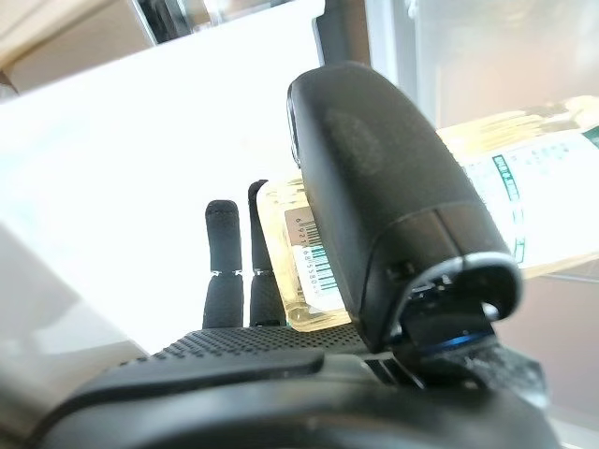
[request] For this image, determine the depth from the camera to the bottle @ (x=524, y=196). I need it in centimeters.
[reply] About 9.2cm
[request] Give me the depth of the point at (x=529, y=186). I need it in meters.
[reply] About 0.092m
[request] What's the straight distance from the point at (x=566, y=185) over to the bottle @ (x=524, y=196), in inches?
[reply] About 0.6in
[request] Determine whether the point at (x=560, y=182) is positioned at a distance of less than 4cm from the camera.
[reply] Nope
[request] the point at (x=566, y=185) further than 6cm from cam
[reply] Yep
